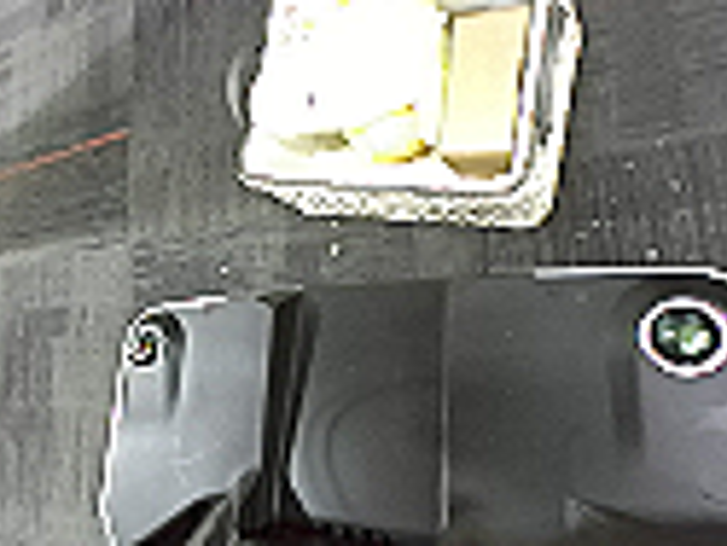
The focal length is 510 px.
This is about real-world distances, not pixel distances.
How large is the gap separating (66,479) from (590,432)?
41.51 inches

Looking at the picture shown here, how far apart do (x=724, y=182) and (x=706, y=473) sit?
15.69 inches

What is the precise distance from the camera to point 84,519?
38.46 inches

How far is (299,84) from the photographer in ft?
2.11

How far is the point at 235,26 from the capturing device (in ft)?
3.21

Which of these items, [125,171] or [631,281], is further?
[125,171]

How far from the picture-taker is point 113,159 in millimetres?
1078

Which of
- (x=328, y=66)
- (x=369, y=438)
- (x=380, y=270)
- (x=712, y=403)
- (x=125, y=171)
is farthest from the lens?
(x=125, y=171)

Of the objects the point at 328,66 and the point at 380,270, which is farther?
the point at 380,270

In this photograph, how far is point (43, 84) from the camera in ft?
4.03

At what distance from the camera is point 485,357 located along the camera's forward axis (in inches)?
17.57

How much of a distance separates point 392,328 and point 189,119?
708 millimetres

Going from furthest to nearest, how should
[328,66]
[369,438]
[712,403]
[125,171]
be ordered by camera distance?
[125,171]
[328,66]
[369,438]
[712,403]

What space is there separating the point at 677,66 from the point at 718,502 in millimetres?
528

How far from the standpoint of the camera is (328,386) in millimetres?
537

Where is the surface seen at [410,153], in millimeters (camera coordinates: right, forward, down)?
(63, 720, -166)

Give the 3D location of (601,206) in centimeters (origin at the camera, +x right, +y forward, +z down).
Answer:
(30.1, 67.9, -8.5)

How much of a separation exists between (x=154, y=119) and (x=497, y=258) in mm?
767

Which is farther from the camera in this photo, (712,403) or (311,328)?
(311,328)

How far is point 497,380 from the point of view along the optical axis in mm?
440

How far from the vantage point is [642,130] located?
0.67m

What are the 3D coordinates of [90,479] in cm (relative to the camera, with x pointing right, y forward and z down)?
(-56.1, 98.6, 42.5)

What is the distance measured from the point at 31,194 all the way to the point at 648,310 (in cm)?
132.5
